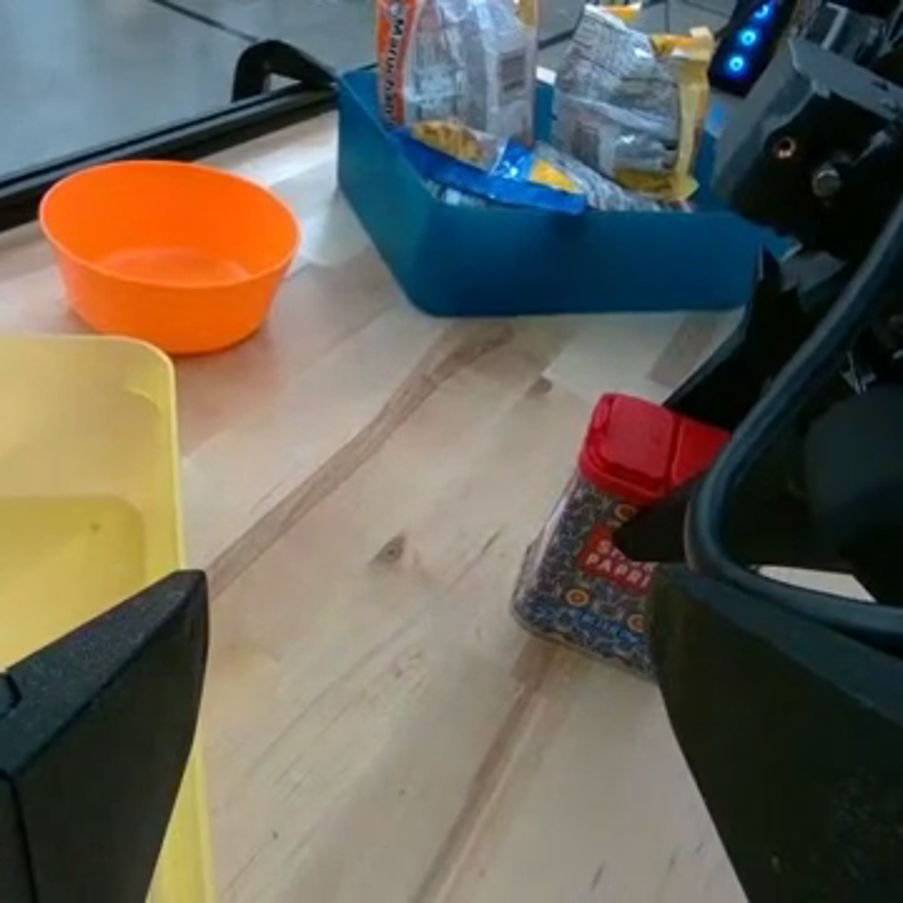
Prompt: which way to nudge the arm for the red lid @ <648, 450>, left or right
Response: Right

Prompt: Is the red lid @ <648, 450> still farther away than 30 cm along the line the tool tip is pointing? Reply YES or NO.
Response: NO

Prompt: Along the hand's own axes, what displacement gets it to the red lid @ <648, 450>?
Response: Right 8.1 cm, then down 2.9 cm, then forward 14.5 cm

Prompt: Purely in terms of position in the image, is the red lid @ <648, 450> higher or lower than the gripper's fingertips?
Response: Higher

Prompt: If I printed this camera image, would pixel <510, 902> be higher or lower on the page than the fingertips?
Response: Lower

